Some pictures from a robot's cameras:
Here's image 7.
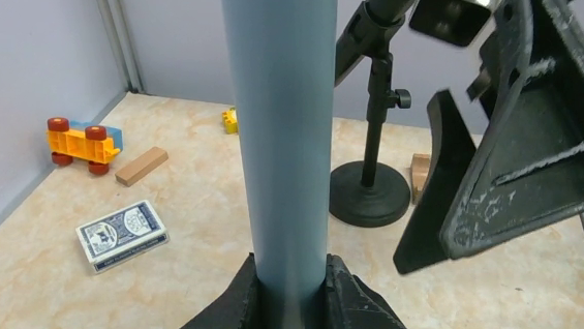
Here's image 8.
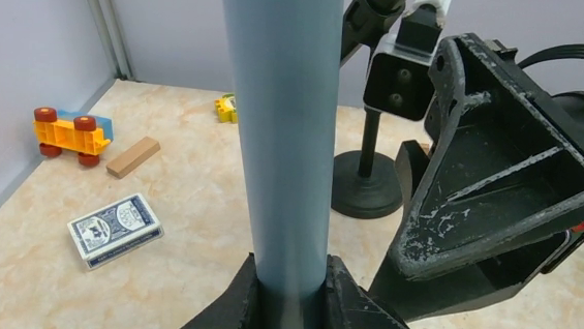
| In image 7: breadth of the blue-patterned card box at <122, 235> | 9.0 cm. |
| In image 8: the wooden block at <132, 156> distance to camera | 60.4 cm. |
